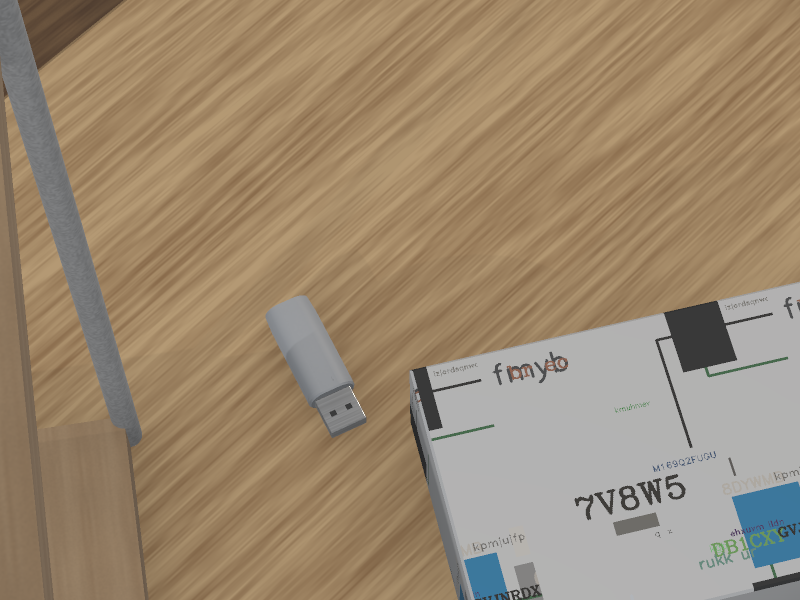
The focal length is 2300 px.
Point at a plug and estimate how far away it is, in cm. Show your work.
Pixel: (316, 364)
Opposite edges: (284, 302), (349, 429)
Apparent size = √((349 - 284)² + (429 - 302)²) = 143 px
True size ≈ 4.7 cm
Distance from the camera = focal length · true size / apparent size = 2300 · 4.7 / 143 = 75.6 cm
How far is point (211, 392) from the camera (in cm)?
72.0
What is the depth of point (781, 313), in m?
0.686
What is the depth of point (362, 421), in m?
0.709
